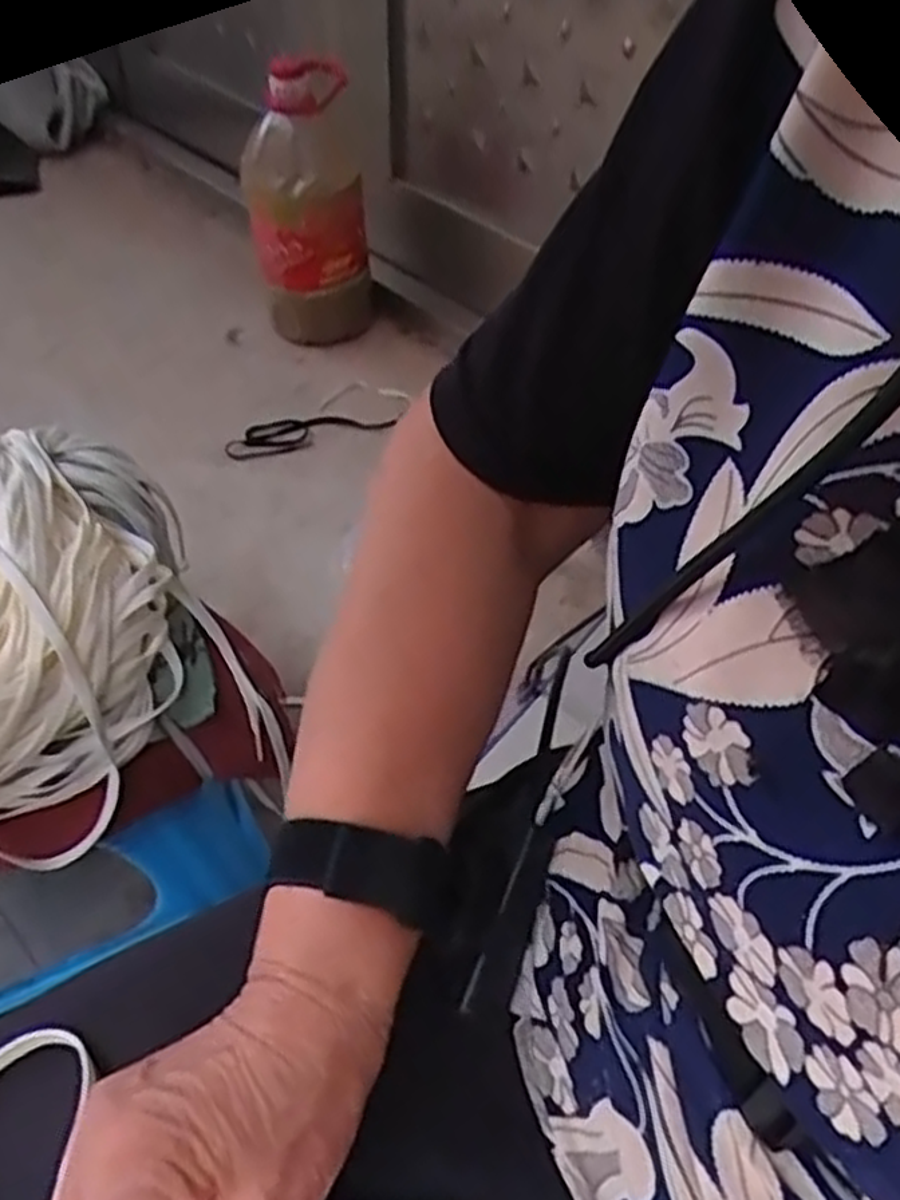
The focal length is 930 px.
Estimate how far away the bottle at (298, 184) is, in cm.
136.3
